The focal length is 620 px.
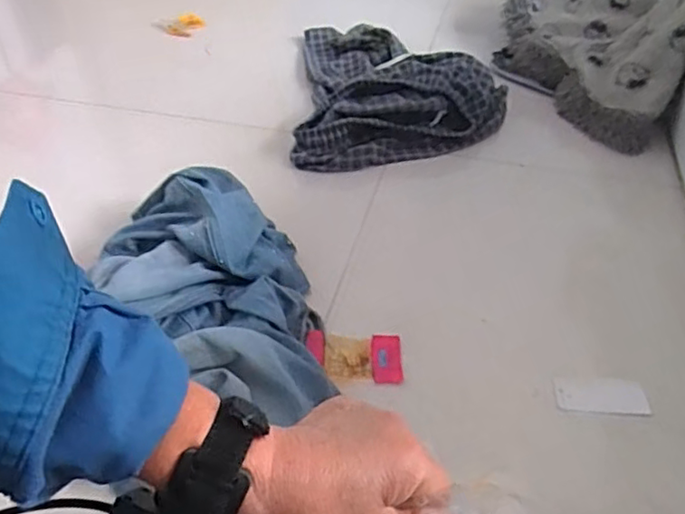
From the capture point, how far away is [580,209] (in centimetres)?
94.6

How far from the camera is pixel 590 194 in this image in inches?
38.19

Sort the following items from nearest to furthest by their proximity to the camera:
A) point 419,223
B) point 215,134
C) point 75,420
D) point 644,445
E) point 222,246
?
1. point 75,420
2. point 644,445
3. point 222,246
4. point 419,223
5. point 215,134

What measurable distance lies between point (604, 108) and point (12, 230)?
101.5cm

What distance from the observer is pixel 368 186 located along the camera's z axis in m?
1.002

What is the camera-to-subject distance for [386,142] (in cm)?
103.2

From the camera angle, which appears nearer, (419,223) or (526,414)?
(526,414)

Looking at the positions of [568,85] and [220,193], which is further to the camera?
[568,85]

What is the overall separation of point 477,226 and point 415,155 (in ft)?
0.606

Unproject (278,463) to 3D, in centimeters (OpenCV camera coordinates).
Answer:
(-3.1, 9.9, 30.0)

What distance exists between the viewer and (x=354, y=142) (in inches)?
40.15

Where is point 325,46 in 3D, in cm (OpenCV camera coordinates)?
(-3.7, -45.1, 133.2)

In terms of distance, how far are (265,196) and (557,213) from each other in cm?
44.4

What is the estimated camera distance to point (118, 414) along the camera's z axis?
27.8cm

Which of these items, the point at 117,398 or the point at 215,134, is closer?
the point at 117,398

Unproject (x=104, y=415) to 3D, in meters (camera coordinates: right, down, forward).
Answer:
(-0.105, 0.070, 0.277)

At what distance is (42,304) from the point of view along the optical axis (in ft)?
0.917

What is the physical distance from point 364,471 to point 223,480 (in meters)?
0.067

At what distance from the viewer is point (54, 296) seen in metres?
0.285

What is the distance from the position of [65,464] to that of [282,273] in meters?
0.505

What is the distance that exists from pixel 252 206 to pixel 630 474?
516 mm

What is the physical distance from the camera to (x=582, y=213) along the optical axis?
94.0 centimetres

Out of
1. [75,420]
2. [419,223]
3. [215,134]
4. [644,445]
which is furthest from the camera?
[215,134]
